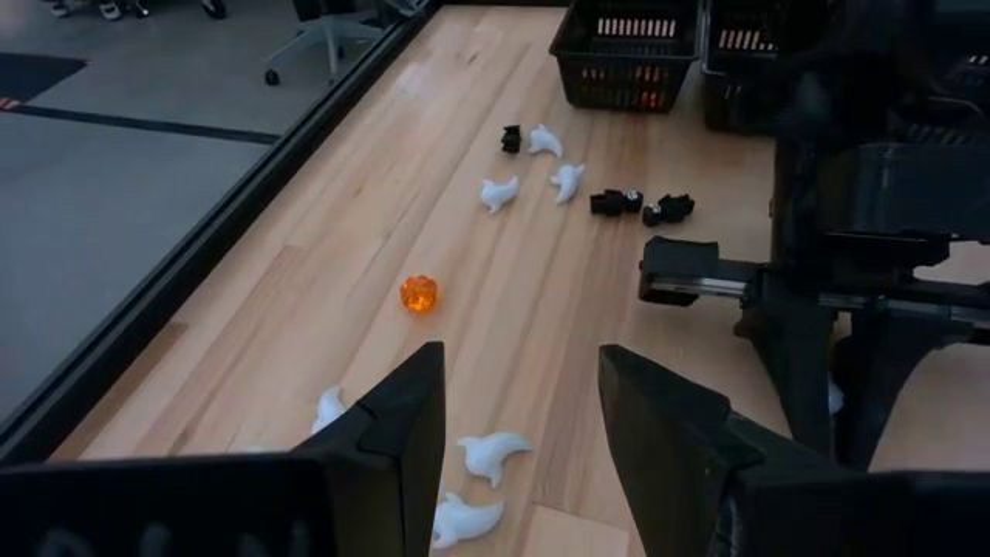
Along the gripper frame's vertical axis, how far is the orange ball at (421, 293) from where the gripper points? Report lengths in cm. 5.2 down
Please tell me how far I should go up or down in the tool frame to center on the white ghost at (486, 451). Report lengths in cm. 10.1 down
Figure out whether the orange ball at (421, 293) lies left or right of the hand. left
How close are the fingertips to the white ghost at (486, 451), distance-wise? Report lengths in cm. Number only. 14.3
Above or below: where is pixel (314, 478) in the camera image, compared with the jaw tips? below
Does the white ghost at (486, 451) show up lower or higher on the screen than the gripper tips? lower
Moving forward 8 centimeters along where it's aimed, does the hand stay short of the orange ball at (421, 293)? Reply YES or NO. YES
